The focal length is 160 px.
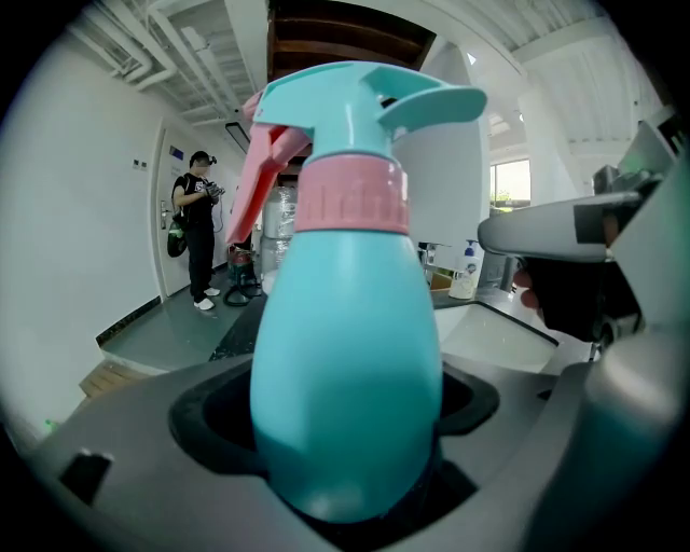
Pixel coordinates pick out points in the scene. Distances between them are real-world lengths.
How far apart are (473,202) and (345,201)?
1149 millimetres

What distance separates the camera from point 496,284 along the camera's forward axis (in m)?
1.066

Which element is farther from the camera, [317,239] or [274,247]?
[274,247]

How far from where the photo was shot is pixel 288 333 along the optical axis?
4.7 cm

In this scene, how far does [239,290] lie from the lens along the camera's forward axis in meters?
1.687

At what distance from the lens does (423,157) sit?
3.816 ft

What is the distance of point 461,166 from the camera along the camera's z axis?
816mm

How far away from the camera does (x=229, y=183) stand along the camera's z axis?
247.5cm

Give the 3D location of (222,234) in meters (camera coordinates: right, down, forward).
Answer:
(-2.309, -0.760, 2.568)

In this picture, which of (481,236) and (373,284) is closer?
(373,284)

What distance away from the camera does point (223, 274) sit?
2.315m

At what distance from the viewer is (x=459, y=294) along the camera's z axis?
0.473 metres

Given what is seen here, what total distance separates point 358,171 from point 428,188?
4.798 feet

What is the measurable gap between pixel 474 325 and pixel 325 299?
1.956 feet

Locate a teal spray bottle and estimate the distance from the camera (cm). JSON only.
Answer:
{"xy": [346, 355], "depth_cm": 4.4}

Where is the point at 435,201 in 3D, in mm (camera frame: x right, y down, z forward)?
(688, -574, 1104)

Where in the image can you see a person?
(198, 233)

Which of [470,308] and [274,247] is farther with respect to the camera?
[274,247]

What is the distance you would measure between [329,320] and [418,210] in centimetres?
153.6
